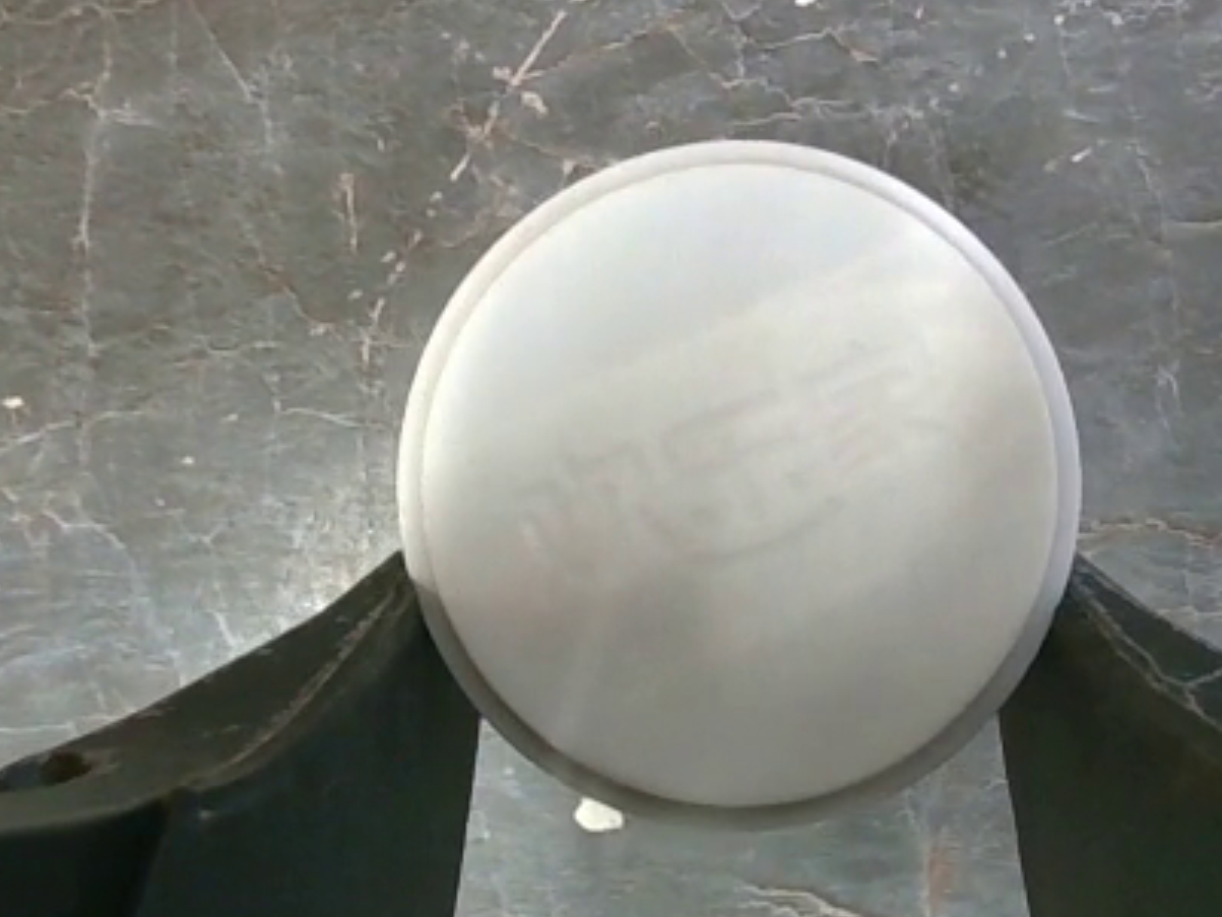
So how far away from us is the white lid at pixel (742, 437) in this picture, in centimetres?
11.0 centimetres

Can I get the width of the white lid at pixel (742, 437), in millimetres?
65 millimetres

